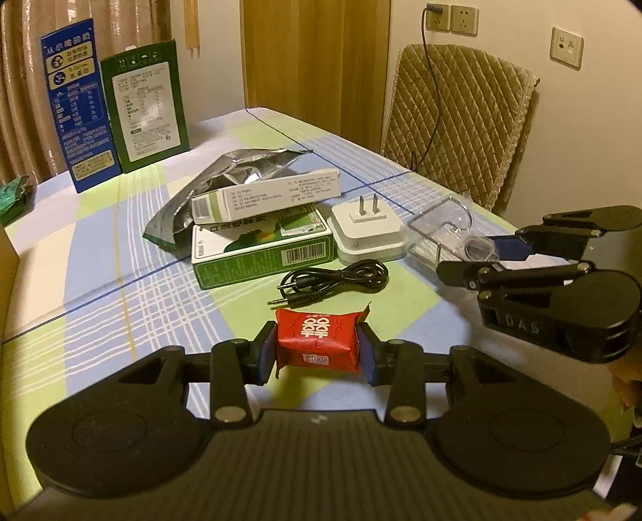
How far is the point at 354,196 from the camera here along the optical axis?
339mm

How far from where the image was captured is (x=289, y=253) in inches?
9.31

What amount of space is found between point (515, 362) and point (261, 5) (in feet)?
2.557

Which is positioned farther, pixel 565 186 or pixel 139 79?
pixel 565 186

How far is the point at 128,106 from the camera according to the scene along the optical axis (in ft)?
1.140

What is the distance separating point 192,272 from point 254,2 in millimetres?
641

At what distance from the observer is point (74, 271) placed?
0.239 meters

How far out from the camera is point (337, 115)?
32.55 inches

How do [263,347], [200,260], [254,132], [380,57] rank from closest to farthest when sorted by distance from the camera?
[263,347] < [200,260] < [254,132] < [380,57]

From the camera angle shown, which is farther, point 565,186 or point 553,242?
point 565,186

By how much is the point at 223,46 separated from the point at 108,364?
0.777 m

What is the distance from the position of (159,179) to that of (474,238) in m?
0.405

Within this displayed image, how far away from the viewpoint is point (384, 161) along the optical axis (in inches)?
16.23

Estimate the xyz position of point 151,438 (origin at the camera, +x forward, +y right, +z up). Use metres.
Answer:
(0.046, -0.035, -0.038)

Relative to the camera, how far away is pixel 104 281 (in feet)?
0.762

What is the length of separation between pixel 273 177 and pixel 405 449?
28.4 centimetres

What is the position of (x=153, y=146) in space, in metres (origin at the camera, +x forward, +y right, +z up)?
(0.413, -0.270, 0.179)

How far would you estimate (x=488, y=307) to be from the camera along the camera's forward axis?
124mm

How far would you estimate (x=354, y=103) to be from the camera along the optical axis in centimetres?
83.7

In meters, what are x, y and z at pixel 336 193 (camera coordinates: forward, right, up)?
(0.274, 0.016, 0.058)

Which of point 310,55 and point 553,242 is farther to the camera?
point 310,55

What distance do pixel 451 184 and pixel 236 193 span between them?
70.3 cm

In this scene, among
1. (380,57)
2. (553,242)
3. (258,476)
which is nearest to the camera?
(258,476)
